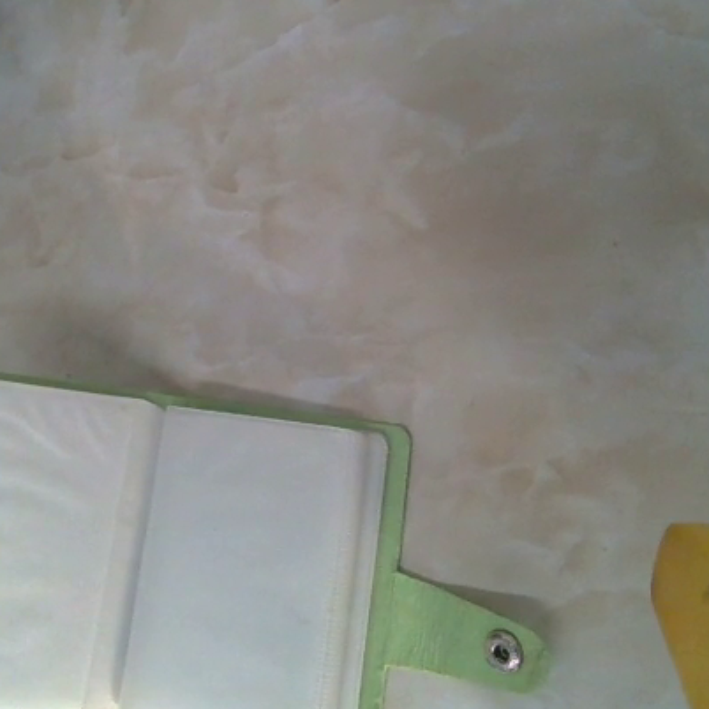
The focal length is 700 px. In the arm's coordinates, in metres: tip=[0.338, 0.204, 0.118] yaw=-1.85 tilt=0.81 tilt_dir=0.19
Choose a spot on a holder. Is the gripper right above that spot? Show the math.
Holder: pixel (154, 556)
Where the gripper would land: (484, 517)
Offset right in the picture ≈ -0.101 m
Offset up in the picture ≈ -0.013 m
Picture right, in the arm's axes = (cos(yaw), sin(yaw)) = (cos(-1.85), sin(-1.85)) = (-0.276, -0.961)
Picture up, in the arm's axes = (-sin(yaw), cos(yaw)) = (0.961, -0.276)
Move = offset right × picture right + offset up × picture up = -0.101 × (-0.276, -0.961) + (-0.013) × (0.961, -0.276) = (0.015, 0.101) m
New position = tip + move = (0.338, 0.204) + (0.015, 0.101) = (0.353, 0.305) m
Length of the move = √(0.015² + 0.101²) = 0.102 m
Lined up (within 0.02 m)? 0.102 ≥ 0.02, so no
